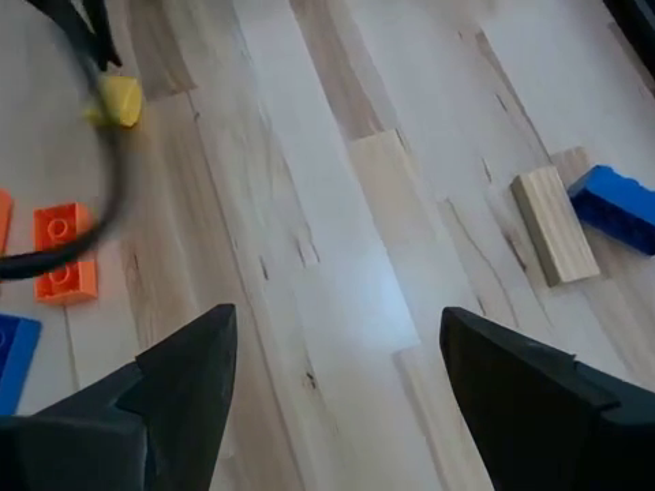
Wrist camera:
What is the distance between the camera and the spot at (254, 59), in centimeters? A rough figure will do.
About 34 cm from the camera.
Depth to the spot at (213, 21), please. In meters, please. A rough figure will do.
Maybe 0.35 m.
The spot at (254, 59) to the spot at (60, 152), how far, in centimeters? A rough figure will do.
Close to 16 cm.
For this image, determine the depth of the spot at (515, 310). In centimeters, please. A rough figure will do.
That's 29 cm.
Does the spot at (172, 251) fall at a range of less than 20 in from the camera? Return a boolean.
True
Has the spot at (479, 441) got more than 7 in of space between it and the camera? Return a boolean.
False
